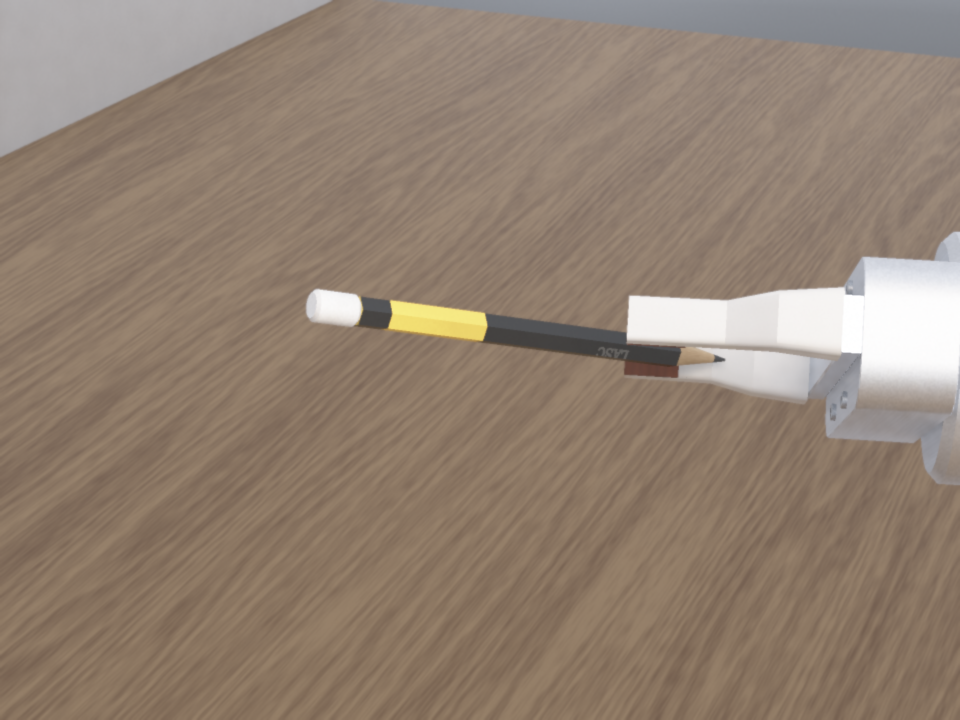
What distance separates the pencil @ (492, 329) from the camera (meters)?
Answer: 0.8
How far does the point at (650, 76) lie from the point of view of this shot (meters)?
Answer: 4.9
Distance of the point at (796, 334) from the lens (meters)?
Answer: 0.7
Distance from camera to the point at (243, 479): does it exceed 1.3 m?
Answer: yes
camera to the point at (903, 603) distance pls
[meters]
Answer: 2.9
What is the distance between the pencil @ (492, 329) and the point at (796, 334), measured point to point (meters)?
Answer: 0.1
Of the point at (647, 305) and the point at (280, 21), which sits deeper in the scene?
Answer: point at (280, 21)
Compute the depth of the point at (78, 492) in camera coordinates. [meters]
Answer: 3.1
